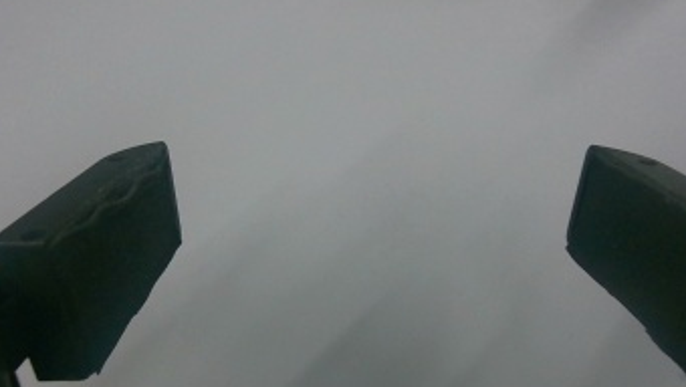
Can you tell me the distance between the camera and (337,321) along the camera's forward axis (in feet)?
0.437

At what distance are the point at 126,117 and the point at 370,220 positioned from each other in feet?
0.410

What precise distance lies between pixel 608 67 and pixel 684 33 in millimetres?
44

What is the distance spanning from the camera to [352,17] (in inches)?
8.91

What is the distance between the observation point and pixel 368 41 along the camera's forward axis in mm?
213

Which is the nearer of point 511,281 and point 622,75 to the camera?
point 511,281

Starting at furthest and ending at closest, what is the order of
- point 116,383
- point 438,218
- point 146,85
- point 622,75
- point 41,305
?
point 146,85 > point 622,75 > point 438,218 > point 116,383 > point 41,305

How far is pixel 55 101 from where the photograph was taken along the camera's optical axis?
210 mm

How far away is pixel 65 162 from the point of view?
0.185 metres

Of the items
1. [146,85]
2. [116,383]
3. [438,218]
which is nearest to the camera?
[116,383]

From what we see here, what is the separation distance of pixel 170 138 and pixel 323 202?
0.077 m

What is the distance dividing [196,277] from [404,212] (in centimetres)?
7.4

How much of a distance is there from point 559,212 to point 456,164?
39mm

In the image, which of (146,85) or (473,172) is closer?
(473,172)

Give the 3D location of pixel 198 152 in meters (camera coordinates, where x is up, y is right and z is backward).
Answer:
(0.017, -0.060, -0.181)

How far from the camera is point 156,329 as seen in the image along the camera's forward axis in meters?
0.137

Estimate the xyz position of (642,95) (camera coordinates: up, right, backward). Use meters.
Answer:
(0.040, 0.121, -0.174)

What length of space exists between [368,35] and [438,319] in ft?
0.476

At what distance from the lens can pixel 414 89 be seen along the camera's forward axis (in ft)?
0.624

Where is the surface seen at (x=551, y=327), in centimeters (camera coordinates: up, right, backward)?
(-3.8, 6.0, -12.6)

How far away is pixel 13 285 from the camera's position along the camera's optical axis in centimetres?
6.1

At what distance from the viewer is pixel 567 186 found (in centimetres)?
15.3

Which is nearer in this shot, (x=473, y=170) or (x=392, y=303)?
(x=392, y=303)
